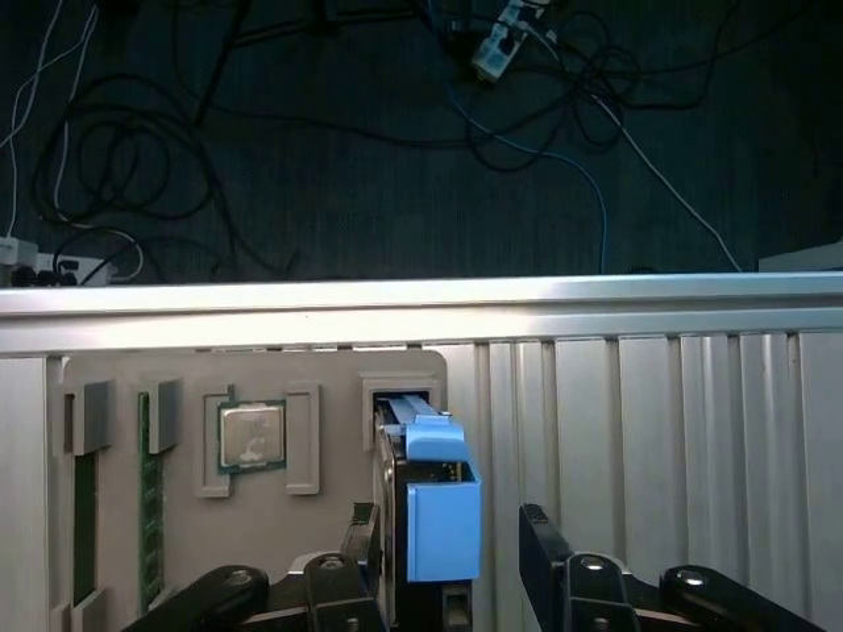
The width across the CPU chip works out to 3.4 centimetres.
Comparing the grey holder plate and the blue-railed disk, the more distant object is the grey holder plate.
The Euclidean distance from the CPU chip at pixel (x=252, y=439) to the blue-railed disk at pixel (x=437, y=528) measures 16.5 centimetres.
